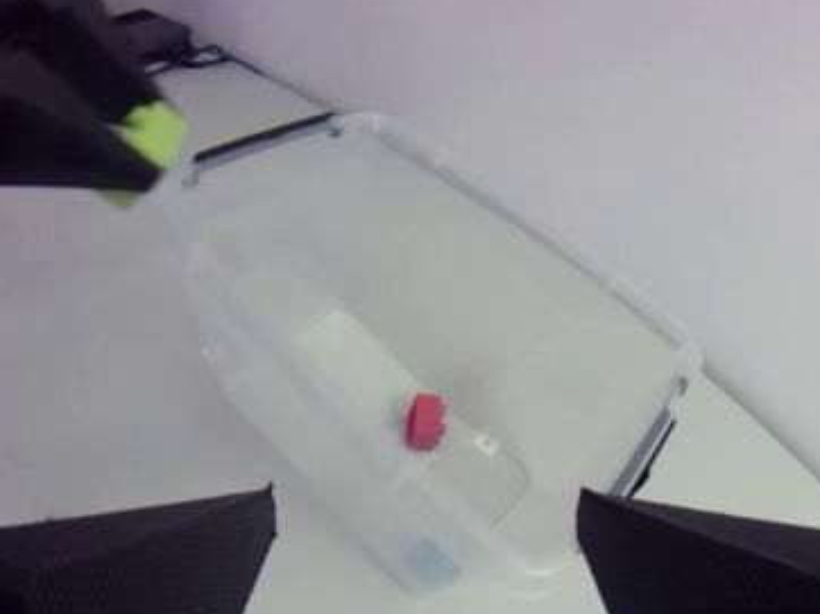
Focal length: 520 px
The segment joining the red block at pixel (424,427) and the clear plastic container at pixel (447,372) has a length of 5.9 centimetres.
